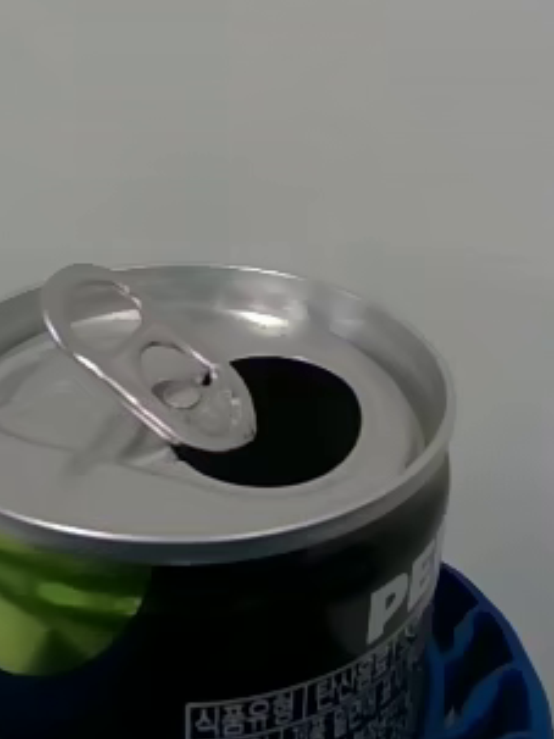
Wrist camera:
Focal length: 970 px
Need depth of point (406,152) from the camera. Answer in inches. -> 8.4
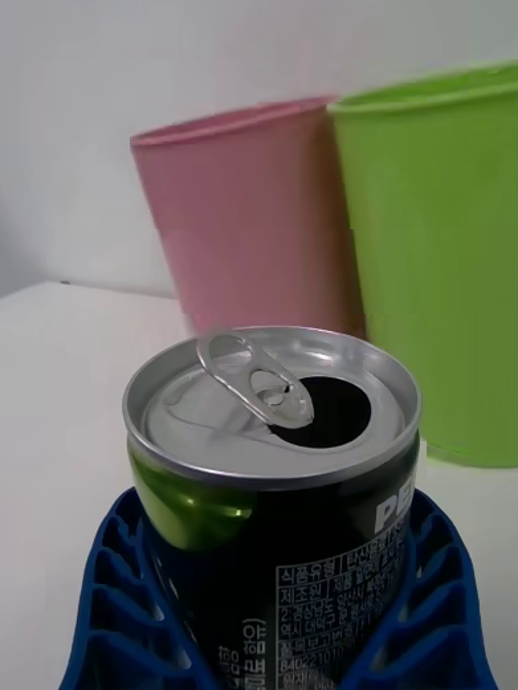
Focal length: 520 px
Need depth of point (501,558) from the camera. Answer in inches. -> 10.5
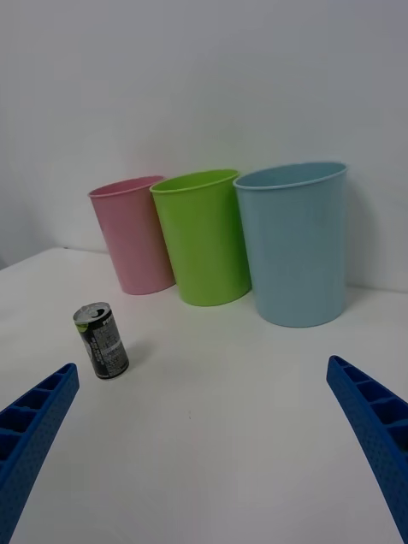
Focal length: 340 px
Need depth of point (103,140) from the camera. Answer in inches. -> 31.5
